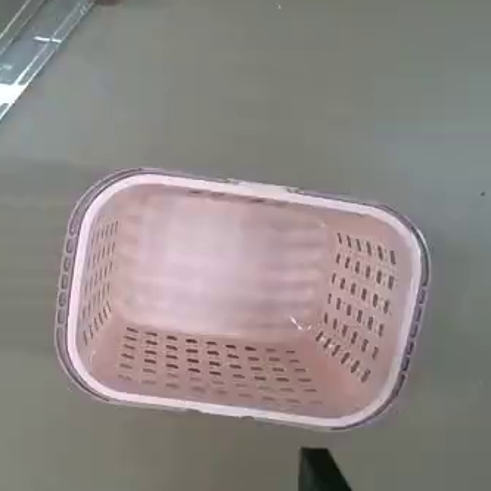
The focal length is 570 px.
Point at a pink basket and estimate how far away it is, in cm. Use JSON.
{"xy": [244, 298], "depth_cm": 64.4}
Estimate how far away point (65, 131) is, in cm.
61.3
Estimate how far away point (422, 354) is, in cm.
66.6
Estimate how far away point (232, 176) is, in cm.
62.5
